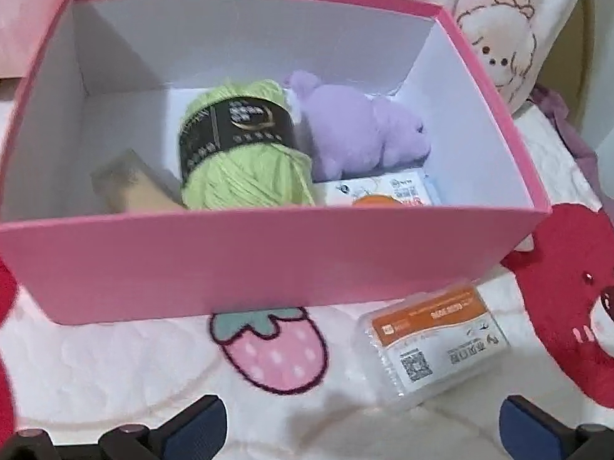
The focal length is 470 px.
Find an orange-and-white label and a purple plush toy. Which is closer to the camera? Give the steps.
Orange-and-white label: pixel (431, 340), depth ≈ 26.8 cm
Purple plush toy: pixel (360, 132), depth ≈ 32.4 cm
Depths: 26.8 < 32.4
Closer: orange-and-white label
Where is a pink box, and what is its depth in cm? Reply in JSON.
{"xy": [260, 269], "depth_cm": 23.1}
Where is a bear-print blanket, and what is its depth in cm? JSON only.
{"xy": [290, 457], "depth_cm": 23.9}
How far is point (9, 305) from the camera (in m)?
0.224
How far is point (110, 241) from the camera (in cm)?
17.6
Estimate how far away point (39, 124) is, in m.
0.201
